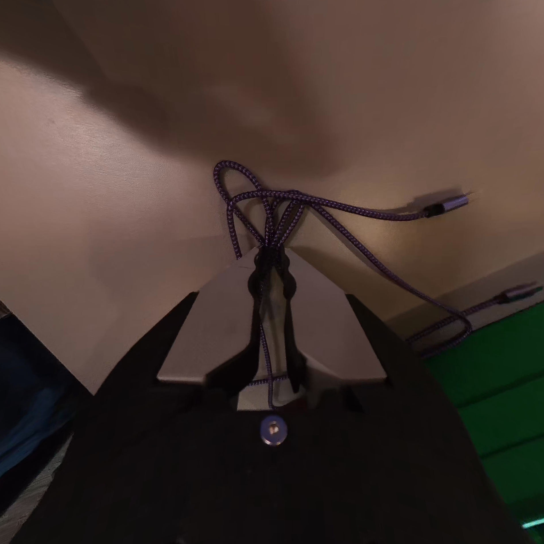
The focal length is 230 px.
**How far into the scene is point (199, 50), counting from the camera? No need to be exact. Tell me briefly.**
12 cm.

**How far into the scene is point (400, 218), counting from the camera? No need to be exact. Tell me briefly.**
Estimated at 14 cm.

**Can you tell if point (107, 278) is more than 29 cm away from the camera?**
Nope

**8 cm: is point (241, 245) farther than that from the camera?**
Yep

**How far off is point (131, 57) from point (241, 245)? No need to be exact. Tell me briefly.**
About 11 cm apart.

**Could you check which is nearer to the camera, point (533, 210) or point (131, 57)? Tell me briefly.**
point (131, 57)

